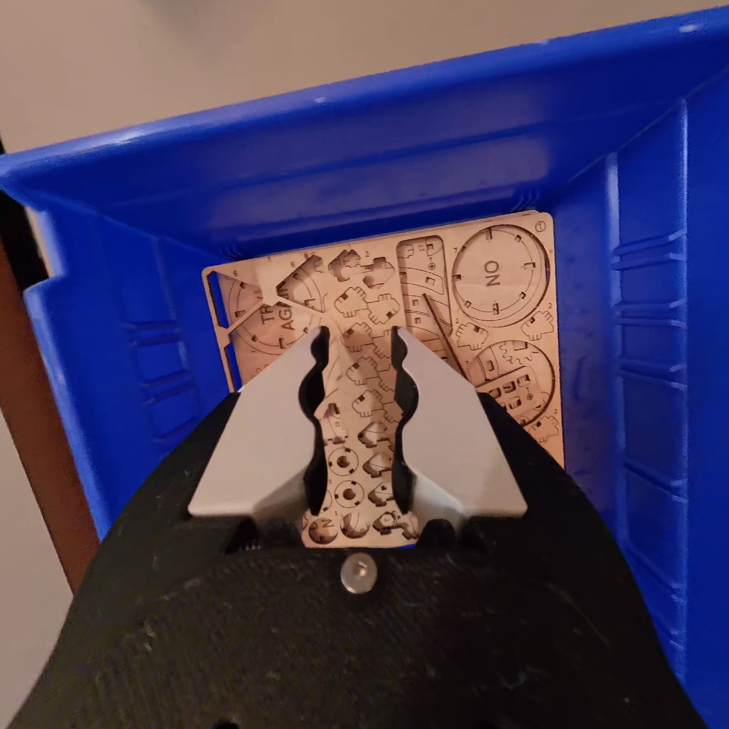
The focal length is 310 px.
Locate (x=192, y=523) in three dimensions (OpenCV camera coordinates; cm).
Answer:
(-3.4, 3.2, 6.1)

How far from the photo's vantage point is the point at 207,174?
3.88 inches

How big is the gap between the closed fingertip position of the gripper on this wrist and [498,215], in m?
0.101

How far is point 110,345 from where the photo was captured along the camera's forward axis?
10.8 cm

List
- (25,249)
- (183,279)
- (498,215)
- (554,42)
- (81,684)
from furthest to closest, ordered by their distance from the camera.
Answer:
1. (25,249)
2. (498,215)
3. (183,279)
4. (554,42)
5. (81,684)

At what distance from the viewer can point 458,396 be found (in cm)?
9.4

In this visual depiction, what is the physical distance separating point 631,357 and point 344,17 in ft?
0.728

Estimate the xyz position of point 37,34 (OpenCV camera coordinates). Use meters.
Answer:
(-0.179, -0.180, 0.167)

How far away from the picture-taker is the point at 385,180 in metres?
0.120

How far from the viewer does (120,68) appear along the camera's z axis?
6.66 inches

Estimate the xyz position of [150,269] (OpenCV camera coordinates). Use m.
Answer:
(-0.090, -0.040, 0.129)

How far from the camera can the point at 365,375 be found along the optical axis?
17.5 cm

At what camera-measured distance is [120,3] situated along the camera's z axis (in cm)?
16.4

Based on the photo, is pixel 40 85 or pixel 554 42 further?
pixel 40 85

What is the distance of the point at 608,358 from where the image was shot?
141 mm

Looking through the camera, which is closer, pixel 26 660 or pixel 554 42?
pixel 554 42

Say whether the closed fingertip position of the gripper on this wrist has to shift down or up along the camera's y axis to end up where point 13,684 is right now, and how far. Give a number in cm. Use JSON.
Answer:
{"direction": "down", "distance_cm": 22.8}

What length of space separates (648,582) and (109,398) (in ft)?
0.778

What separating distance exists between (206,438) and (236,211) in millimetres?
95

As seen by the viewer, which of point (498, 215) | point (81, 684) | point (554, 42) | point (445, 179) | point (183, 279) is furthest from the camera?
point (498, 215)

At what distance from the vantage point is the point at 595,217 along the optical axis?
0.443 ft

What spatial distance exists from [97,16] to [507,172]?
0.234 m

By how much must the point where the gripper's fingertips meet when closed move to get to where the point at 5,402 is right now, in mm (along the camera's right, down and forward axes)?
(-206, 36, 23)

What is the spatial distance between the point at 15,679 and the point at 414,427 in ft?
1.099

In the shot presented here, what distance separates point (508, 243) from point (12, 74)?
0.291 m

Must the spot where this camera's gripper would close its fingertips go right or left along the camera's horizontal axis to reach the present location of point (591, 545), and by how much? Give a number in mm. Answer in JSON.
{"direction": "right", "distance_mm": 43}

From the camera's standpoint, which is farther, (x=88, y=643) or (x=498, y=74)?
(x=498, y=74)
